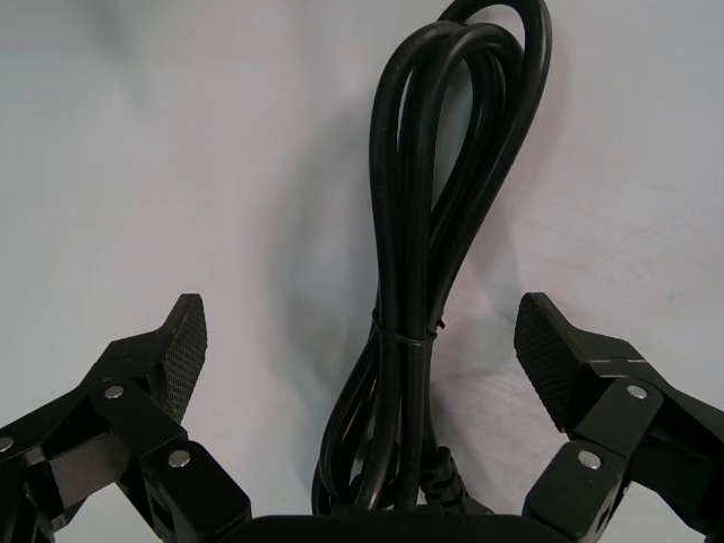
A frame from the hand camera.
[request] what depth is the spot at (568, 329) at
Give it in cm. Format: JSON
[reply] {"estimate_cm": 13.2}
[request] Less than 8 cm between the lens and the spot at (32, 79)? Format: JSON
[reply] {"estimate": false}
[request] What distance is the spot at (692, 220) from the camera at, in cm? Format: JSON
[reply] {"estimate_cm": 14.5}
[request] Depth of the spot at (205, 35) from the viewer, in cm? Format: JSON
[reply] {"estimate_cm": 17.6}
